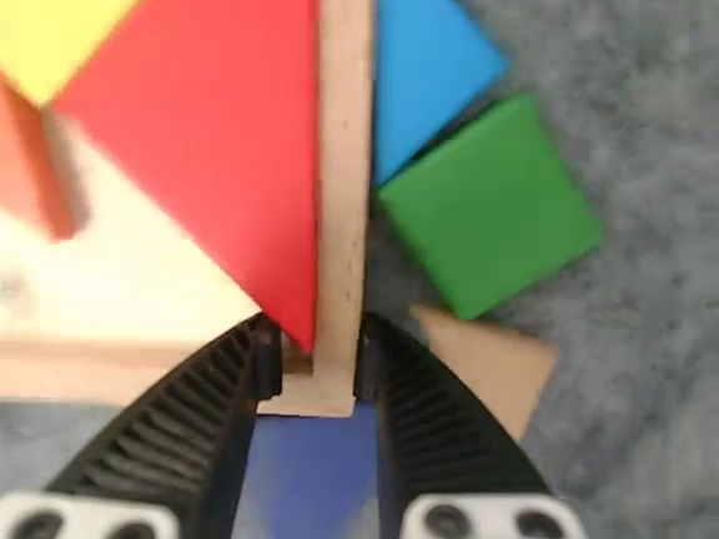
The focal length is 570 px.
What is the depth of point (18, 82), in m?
0.113
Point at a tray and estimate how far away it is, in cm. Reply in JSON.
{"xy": [342, 129], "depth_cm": 11.5}
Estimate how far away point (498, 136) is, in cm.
11.4
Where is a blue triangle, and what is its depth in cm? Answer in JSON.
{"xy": [425, 53], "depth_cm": 11.1}
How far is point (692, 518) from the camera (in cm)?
14.7
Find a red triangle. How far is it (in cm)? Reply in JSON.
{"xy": [209, 129], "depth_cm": 11.5}
